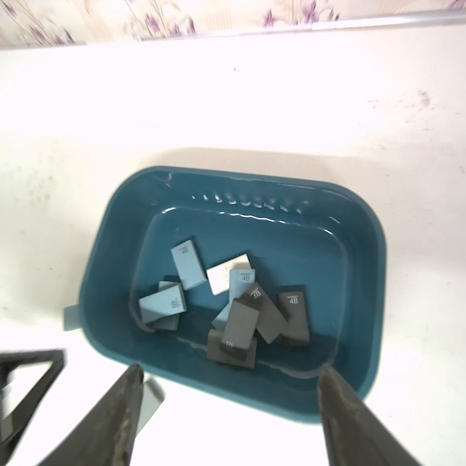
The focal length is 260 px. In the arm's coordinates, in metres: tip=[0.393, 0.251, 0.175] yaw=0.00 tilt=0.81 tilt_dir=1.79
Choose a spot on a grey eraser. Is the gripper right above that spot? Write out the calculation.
Grey eraser: at (270, 324)
Where the gripper would land: (265, 347)
Offset right in the picture ≈ 0.007 m
Offset up in the picture ≈ 0.018 m
Picture right, in the arm's axes = (cos(yaw), sin(yaw)) = (cos(0.00), sin(0.00)) = (1.000, 0.000)
Picture up, in the arm's axes = (-sin(yaw), cos(yaw)) = (0.000, 1.000)
Move = offset right × picture right + offset up × picture up = 0.007 × (1.000, 0.000) + 0.018 × (0.000, 1.000) = (0.007, 0.018) m
Target = tip + move = (0.393, 0.251) + (0.007, 0.018) = (0.400, 0.269) m
Distance to move = √(0.007² + 0.018²) = 0.019 m
Lined up (within 0.02 m)? 0.019 < 0.02, so yes
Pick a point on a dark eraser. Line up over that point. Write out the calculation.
Dark eraser: at (291, 299)
Where the gripper would land: (265, 347)
Offset right in the picture ≈ 0.027 m
Offset up in the picture ≈ 0.039 m
Picture right, in the arm's axes = (cos(yaw), sin(yaw)) = (cos(0.00), sin(0.00)) = (1.000, 0.000)
Picture up, in the arm's axes = (-sin(yaw), cos(yaw)) = (0.000, 1.000)
Move = offset right × picture right + offset up × picture up = 0.027 × (1.000, 0.000) + 0.039 × (0.000, 1.000) = (0.027, 0.039) m
Target = tip + move = (0.393, 0.251) + (0.027, 0.039) = (0.420, 0.290) m
Distance to move = √(0.027² + 0.039²) = 0.047 m
Already lined up (within 0.02 m)? 0.047 ≥ 0.02, so no
